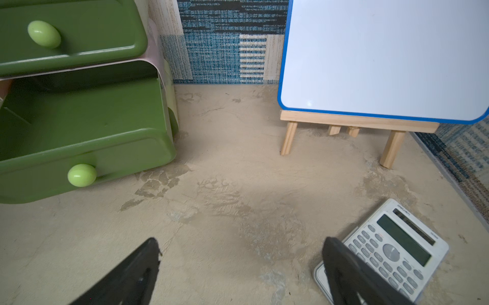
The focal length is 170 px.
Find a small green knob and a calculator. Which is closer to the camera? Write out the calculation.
Small green knob: pixel (82, 174), depth ≈ 19.0 cm
Calculator: pixel (393, 242), depth ≈ 22.6 cm
Depths: 19.0 < 22.6
Closer: small green knob
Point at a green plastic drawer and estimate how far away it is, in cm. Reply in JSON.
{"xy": [97, 119], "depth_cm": 27.4}
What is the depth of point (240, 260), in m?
0.227
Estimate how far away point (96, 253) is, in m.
0.233
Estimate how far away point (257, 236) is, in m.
0.244
